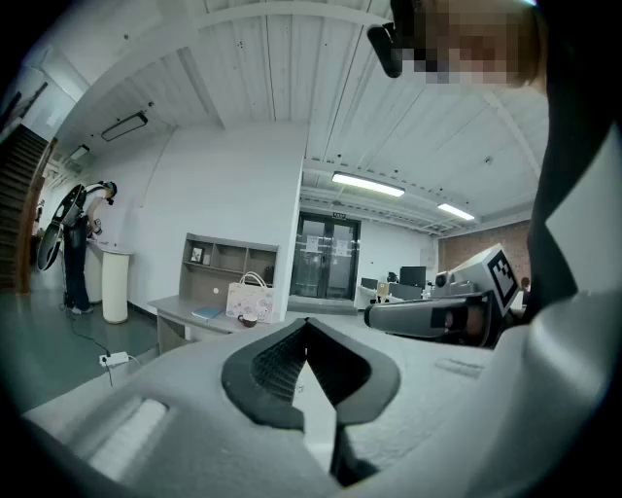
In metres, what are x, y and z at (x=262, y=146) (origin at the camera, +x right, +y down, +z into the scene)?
(-0.533, -1.189, 1.442)

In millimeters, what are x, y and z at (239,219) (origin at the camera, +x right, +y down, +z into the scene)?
(-667, -290, 1311)

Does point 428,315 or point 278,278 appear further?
point 278,278

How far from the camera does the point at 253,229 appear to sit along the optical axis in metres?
1.313

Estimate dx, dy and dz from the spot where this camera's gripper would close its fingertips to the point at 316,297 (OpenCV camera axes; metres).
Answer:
(0.184, 1.245, 3.771)

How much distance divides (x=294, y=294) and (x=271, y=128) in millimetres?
3577

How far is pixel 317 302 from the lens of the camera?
382.7cm

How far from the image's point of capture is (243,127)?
145.3 centimetres

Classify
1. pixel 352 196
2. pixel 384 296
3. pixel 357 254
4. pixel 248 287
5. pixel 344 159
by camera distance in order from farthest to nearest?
pixel 357 254
pixel 352 196
pixel 384 296
pixel 344 159
pixel 248 287

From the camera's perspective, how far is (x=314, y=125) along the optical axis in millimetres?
1587

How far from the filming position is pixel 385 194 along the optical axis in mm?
2939

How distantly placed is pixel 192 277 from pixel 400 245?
16.643ft

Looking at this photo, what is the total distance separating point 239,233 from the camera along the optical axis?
1293 mm

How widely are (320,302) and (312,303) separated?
238mm

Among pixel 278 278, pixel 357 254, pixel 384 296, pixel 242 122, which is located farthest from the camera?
pixel 357 254

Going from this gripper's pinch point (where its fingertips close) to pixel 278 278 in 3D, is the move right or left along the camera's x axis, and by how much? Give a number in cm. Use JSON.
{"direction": "left", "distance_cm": 28.4}

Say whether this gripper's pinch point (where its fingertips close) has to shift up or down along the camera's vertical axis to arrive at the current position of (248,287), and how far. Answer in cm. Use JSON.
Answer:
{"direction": "down", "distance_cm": 22.8}

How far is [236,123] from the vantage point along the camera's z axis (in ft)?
4.653

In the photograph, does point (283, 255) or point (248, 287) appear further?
point (283, 255)

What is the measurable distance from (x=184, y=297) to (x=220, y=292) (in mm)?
367

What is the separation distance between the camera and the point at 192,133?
4.520ft

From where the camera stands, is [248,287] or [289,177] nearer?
[248,287]

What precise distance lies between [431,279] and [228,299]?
18.886 feet

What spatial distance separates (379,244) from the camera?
417.7 cm

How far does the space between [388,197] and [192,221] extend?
3632 mm

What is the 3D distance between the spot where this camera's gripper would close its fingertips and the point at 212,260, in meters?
1.320

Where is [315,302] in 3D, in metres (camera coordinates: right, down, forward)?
(0.163, 1.442, 3.814)
